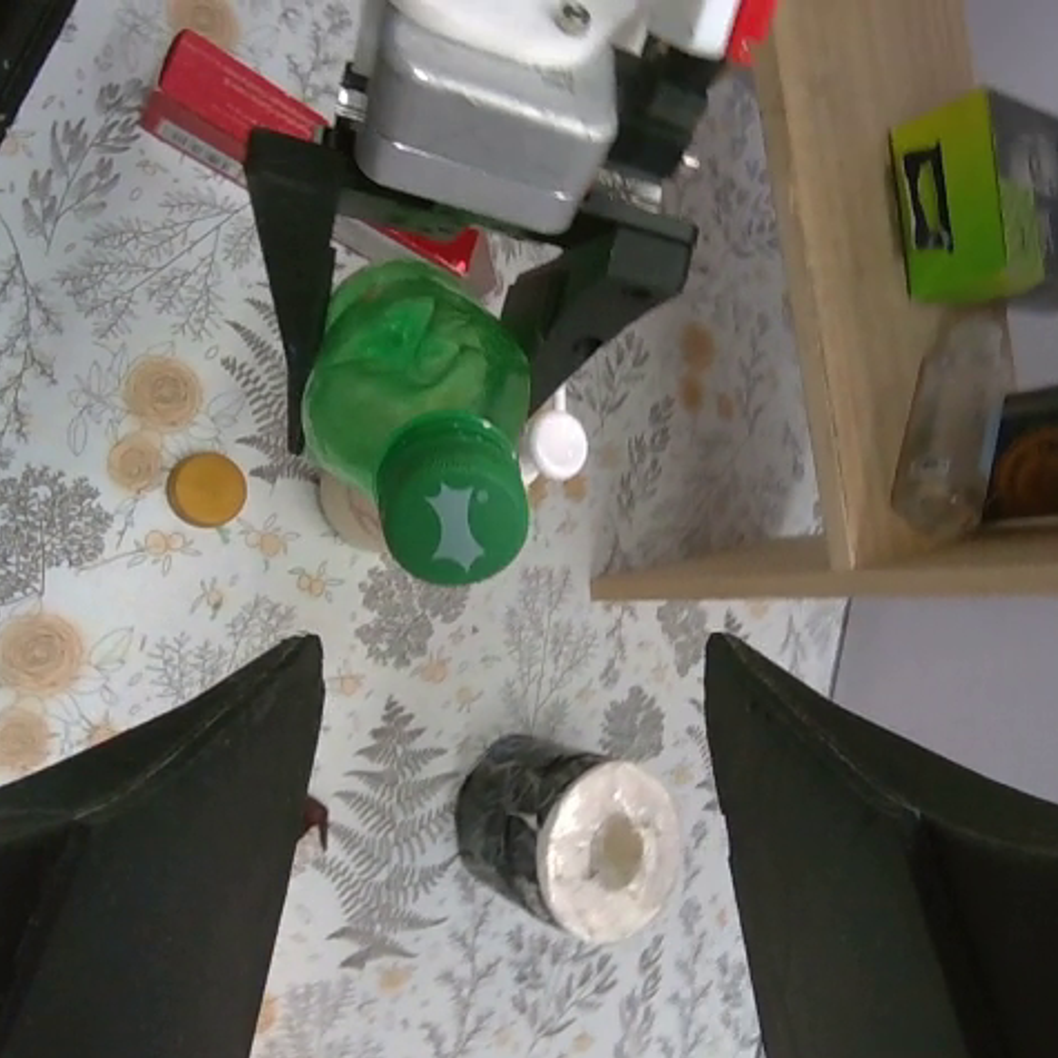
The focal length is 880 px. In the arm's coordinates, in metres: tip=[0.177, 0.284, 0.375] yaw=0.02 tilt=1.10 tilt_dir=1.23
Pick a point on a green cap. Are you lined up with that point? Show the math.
Green cap: at (453, 500)
Spot straight below the gripper: (108, 646)
Offset right in the picture ~ 0.000 m
Offset up in the picture ~ 0.030 m
Picture right, in the arm's axes = (cos(yaw), sin(yaw)) = (cos(0.02), sin(0.02)) = (1.000, 0.020)
Picture up, in the arm's axes = (-sin(yaw), cos(yaw)) = (-0.020, 1.000)
Move = offset right * picture right + offset up * picture up = 0.000 * (1.000, 0.020) + 0.030 * (-0.020, 1.000) = (-0.001, 0.030) m
New position = tip + move = (0.177, 0.284) + (-0.001, 0.030) = (0.176, 0.314) m
Length of the move = sqrt((-0.001)**2 + 0.030**2) = 0.030 m
Lined up (within 0.02 m)? 0.030 >= 0.02, so no
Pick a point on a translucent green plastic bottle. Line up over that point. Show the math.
Translucent green plastic bottle: at (417, 390)
Spot straight below the gripper: (108, 646)
Offset right in the picture ~ 0.013 m
Offset up in the picture ~ 0.064 m
Picture right, in the arm's axes = (cos(yaw), sin(yaw)) = (cos(0.02), sin(0.02)) = (1.000, 0.020)
Picture up, in the arm's axes = (-sin(yaw), cos(yaw)) = (-0.020, 1.000)
Move = offset right * picture right + offset up * picture up = 0.013 * (1.000, 0.020) + 0.064 * (-0.020, 1.000) = (0.012, 0.064) m
New position = tip + move = (0.177, 0.284) + (0.012, 0.064) = (0.189, 0.348) m
Length of the move = sqrt(0.012**2 + 0.064**2) = 0.065 m
Lined up before the move (within 0.02 m)? 0.065 >= 0.02, so no
